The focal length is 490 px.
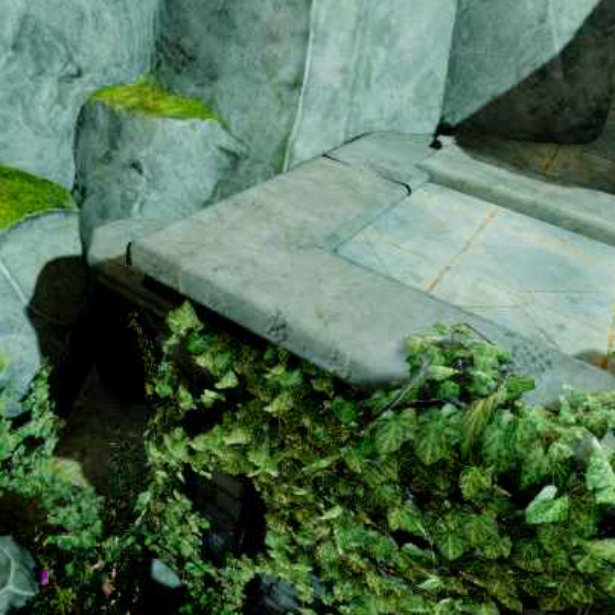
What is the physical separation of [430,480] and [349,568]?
4.47ft

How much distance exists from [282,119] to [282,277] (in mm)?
2257

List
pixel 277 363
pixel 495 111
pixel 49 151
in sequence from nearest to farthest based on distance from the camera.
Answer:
pixel 277 363 → pixel 49 151 → pixel 495 111

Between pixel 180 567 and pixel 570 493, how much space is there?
14.5ft

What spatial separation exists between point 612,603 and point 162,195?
4.50 meters

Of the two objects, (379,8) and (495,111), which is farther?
(495,111)

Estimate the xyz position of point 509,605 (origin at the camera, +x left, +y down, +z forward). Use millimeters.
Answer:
(-1082, 1627, 2613)

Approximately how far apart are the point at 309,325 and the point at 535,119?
12.9 feet

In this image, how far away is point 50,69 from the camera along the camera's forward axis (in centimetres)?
461

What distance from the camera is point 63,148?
4927 mm

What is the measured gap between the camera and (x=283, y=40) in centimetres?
420

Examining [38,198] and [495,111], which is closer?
[38,198]

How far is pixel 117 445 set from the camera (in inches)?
241

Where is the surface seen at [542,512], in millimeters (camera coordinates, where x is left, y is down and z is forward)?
(-855, 769, 1845)

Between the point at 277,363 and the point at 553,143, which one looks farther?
the point at 553,143

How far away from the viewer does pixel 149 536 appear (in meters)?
4.76

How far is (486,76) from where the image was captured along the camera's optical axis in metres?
5.10

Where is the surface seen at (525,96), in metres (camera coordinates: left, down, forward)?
(-1.93, -1.86, 5.11)

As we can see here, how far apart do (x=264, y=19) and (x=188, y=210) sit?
1.70m

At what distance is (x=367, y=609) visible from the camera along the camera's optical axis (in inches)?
142

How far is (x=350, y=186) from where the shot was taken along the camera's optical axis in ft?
12.9

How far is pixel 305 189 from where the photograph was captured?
371 centimetres

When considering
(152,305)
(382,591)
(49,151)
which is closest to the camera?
(382,591)
